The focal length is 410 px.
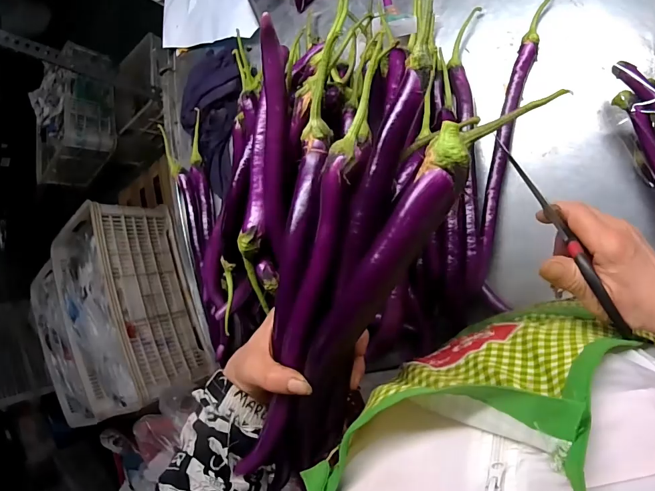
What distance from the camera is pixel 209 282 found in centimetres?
53.1

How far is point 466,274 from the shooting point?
0.460 meters

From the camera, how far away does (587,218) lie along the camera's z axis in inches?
10.35

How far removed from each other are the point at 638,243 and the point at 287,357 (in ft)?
0.954

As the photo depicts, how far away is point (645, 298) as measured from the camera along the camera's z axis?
23.1 centimetres

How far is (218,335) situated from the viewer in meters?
0.710

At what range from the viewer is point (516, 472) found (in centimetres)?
16.5

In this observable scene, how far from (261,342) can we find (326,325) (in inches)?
3.49

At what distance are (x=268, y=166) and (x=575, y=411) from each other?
0.353 m

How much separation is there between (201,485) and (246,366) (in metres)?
0.145

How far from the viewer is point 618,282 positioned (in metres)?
0.239

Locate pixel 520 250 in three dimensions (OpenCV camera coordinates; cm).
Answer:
(24.9, 0.8, 49.2)

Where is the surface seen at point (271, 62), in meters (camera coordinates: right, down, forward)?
(-0.065, -0.177, 0.380)

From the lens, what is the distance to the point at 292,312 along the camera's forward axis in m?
0.326

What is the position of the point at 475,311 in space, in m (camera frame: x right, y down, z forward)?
(0.177, 0.082, 0.473)

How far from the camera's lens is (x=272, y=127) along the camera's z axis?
1.338 feet

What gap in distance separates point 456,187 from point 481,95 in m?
0.345
